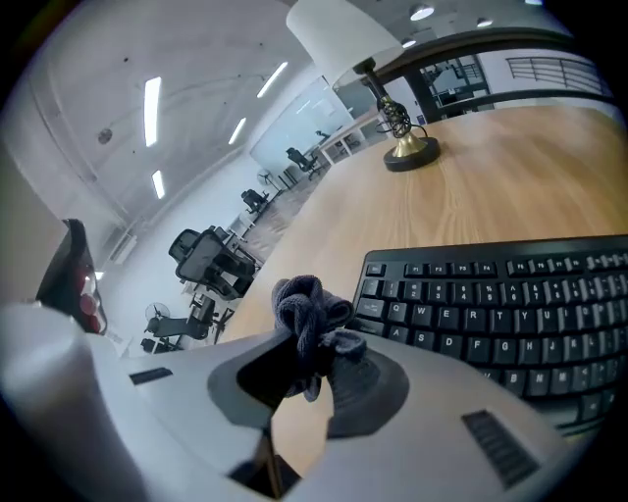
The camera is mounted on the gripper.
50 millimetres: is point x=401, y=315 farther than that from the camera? Yes.
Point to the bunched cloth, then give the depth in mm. x=312, y=312, 80 millimetres
